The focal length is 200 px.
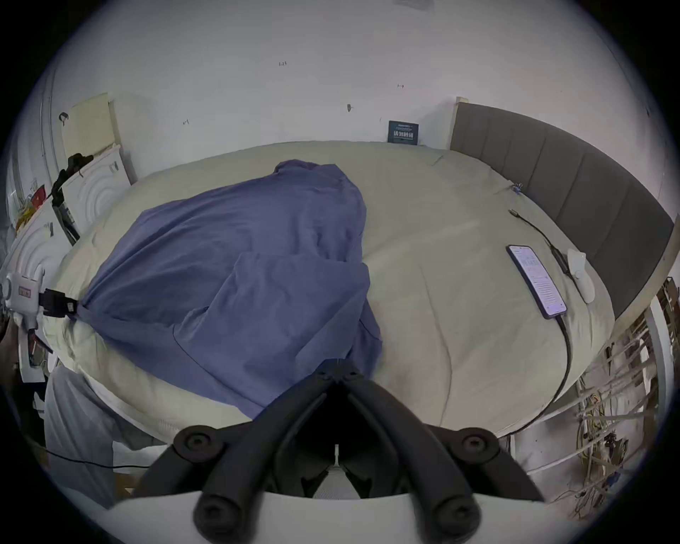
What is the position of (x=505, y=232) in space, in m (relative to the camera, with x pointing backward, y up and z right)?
(-0.331, 0.086, 0.353)

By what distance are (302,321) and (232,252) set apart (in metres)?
0.17

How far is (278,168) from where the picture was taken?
1.383 ft

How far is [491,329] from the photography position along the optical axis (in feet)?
0.66

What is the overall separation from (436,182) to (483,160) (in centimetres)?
46.5

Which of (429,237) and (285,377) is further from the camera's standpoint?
(429,237)

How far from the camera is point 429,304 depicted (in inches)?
9.04

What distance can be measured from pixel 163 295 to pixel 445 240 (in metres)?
0.45

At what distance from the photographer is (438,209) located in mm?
373

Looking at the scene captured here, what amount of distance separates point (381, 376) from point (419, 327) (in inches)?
2.77

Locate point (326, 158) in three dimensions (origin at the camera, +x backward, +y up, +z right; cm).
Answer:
(-60.7, 38.4, -4.8)

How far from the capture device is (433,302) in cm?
23.1

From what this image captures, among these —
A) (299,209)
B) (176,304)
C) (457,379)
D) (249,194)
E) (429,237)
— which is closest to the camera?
(457,379)

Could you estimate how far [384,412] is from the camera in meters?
0.06

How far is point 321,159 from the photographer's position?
1.948 feet

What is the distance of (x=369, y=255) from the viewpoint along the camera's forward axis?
28.3 centimetres

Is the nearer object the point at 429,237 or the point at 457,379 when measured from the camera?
the point at 457,379

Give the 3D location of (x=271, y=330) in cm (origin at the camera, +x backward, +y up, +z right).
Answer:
(-18.9, -5.8, -6.9)

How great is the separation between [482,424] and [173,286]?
1.377 feet

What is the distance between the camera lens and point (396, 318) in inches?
8.61

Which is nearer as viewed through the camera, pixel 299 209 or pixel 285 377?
pixel 285 377

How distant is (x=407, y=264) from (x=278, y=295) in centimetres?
17.6

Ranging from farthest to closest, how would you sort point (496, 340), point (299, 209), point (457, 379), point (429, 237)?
point (299, 209)
point (429, 237)
point (496, 340)
point (457, 379)
